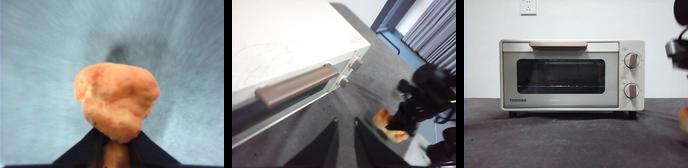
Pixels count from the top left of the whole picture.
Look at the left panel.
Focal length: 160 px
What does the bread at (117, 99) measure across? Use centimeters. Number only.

5.1

